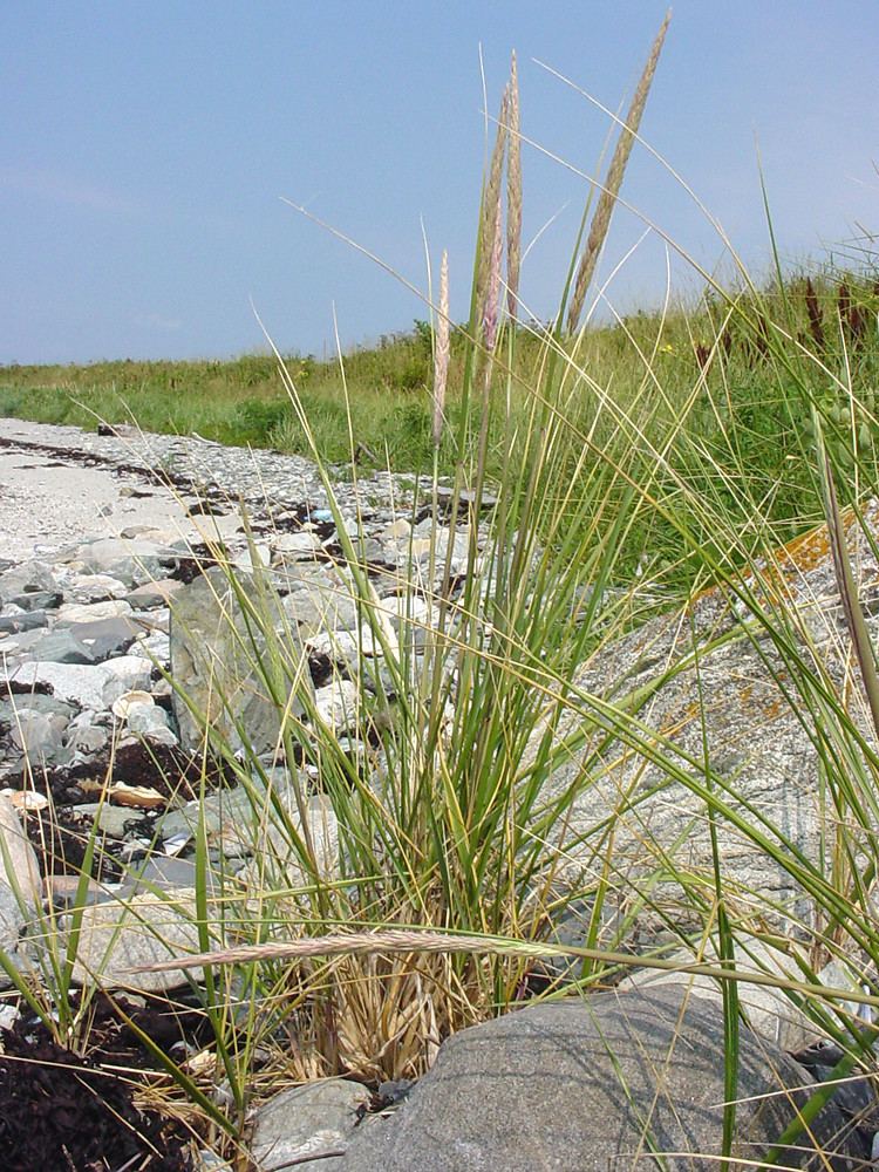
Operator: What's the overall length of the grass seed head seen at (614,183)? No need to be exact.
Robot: 0.2 meters
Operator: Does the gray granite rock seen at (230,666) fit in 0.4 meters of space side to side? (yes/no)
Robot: yes
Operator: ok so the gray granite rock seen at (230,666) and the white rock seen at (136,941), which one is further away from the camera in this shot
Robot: the gray granite rock
